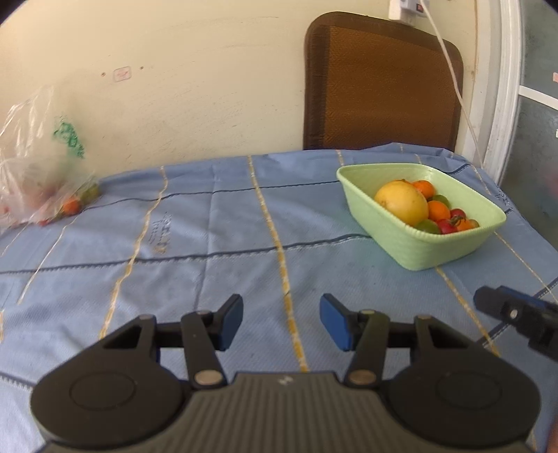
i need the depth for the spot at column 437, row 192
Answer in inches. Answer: 13.1 in
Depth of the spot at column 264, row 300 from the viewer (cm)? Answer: 20.7 cm
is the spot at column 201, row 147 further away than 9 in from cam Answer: yes
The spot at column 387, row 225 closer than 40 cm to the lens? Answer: yes
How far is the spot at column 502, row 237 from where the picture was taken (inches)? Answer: 11.1 in
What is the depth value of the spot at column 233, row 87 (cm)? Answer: 38.7 cm
